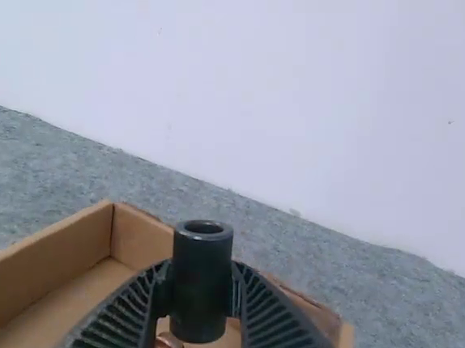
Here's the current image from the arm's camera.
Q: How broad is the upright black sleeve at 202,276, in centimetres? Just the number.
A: 1.9
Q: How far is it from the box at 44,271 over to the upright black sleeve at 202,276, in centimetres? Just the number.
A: 11.4
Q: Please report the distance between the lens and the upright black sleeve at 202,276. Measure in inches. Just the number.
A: 4.4
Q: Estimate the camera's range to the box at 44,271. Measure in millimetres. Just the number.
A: 186
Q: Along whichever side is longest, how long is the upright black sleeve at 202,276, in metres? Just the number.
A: 0.038
